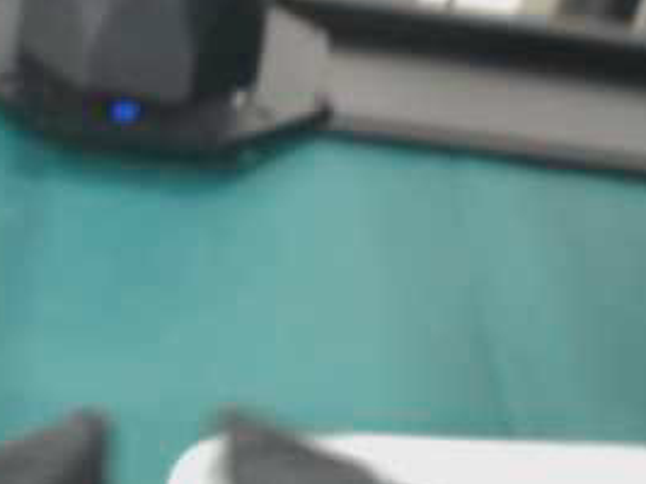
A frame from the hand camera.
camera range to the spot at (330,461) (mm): 129
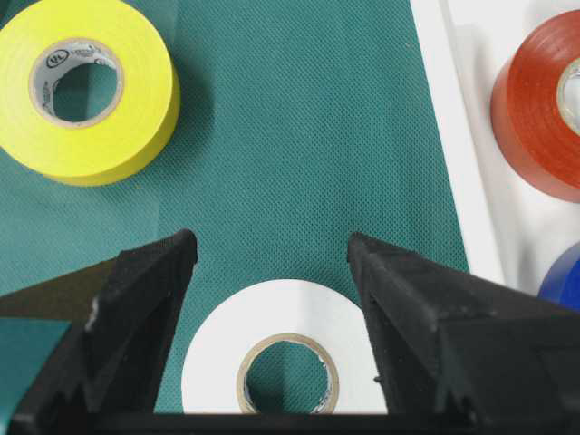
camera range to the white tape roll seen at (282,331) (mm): 215
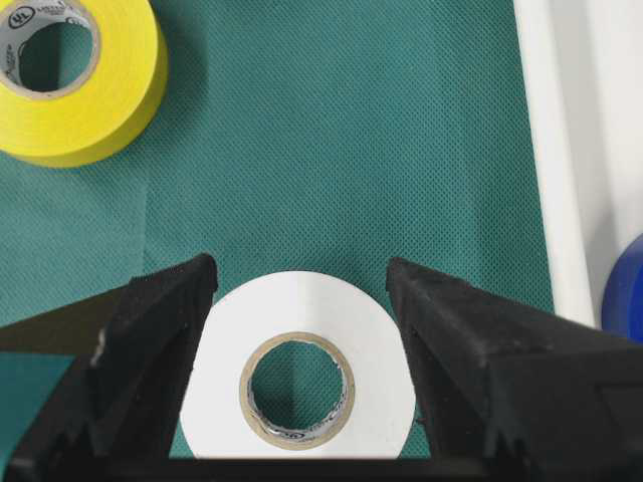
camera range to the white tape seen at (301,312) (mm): 212
